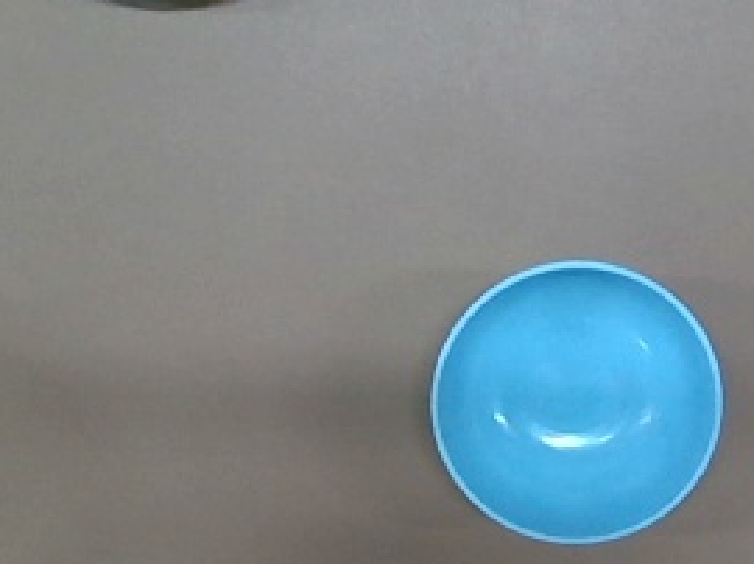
Operator: Does the blue bowl near (576, 395) fit in 31 centimetres of space side to side? Write 1 for yes and 0 for no.
Robot: 1
